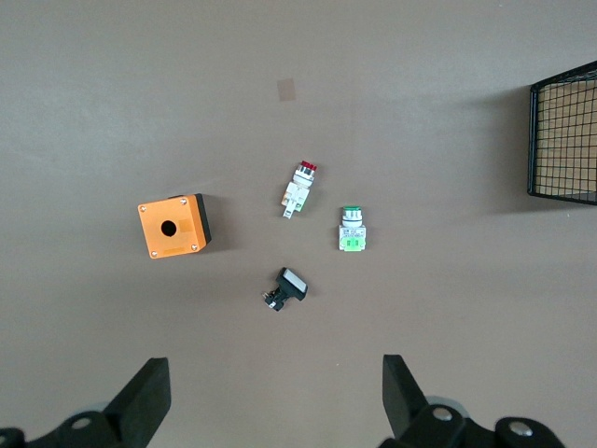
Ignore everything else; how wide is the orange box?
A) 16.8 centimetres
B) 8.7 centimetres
B
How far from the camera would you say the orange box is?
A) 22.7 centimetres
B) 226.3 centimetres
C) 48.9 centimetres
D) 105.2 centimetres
C
